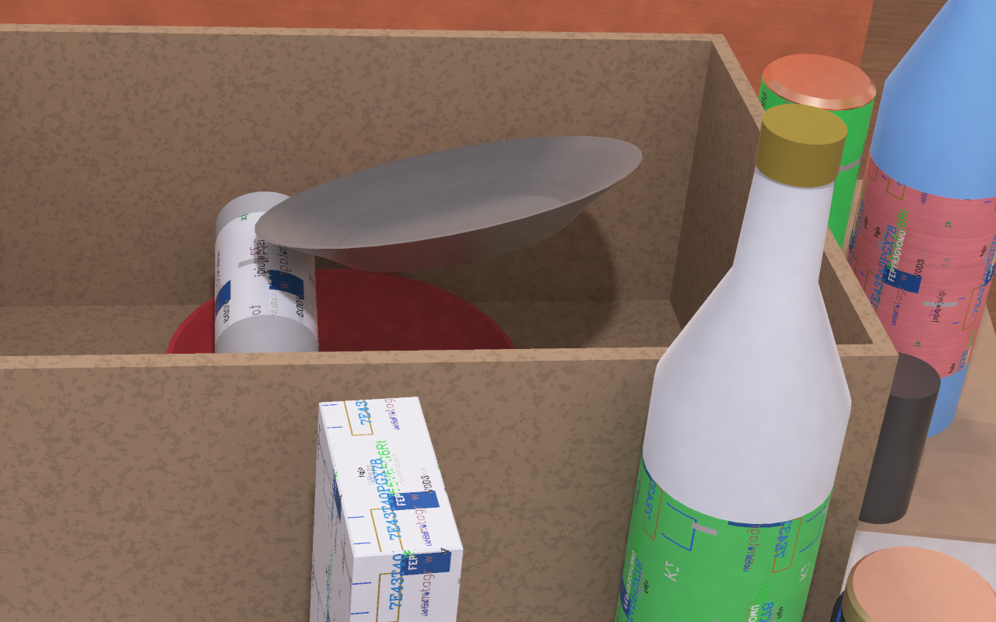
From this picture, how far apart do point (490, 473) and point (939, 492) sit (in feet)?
1.009

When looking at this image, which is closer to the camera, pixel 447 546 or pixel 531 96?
pixel 447 546

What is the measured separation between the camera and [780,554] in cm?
73.5

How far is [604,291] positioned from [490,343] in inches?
4.74

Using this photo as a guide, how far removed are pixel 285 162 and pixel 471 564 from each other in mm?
300

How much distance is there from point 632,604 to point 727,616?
0.045 m

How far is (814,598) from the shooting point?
0.857 m

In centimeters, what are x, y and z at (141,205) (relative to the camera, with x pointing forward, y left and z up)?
(102.8, 19.2, 5.7)

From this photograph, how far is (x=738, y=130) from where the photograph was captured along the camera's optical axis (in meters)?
0.976

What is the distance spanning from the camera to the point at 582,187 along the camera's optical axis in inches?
36.86

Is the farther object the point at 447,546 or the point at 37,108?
the point at 37,108

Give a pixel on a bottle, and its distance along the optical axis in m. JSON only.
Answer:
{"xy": [748, 409], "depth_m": 0.700}

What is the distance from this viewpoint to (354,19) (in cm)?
150.5

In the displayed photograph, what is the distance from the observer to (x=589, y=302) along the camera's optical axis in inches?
43.51

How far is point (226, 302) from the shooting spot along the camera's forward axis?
92.3cm

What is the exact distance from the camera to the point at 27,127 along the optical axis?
0.992m

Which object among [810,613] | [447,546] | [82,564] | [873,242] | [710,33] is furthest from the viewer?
[710,33]

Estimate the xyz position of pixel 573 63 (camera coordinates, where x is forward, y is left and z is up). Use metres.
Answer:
(1.017, -0.040, 0.132)
